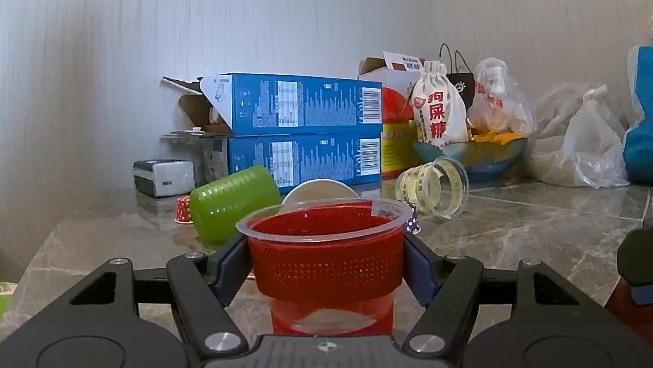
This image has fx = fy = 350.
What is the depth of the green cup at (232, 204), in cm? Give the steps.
Real span ≈ 9.3 cm
Edge pixels: (194, 224), (276, 183)
Span in the image = √((276 − 194)² + (224 − 183)²) = 92 px
Depth = focal length × real span / span in the image = 350 × 9.3 / 92 = 35.4 cm
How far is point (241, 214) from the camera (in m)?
0.328
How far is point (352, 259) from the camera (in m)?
0.115
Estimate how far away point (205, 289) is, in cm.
8.2
